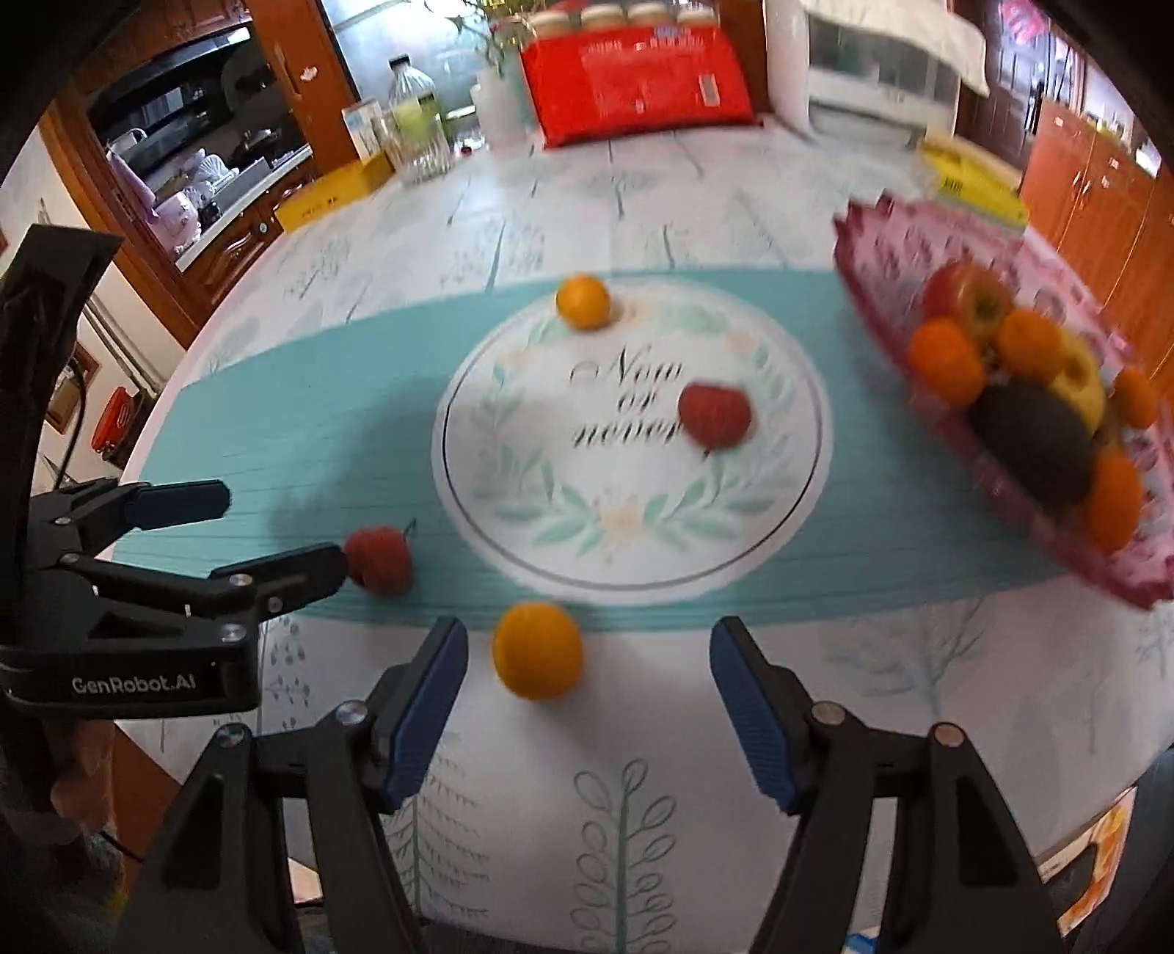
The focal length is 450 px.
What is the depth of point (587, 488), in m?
0.198
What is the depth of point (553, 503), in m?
0.198
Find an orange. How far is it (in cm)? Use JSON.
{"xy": [537, 652], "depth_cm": 14.1}
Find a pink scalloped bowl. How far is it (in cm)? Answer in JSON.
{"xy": [876, 243], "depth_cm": 18.2}
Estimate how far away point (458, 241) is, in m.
0.333
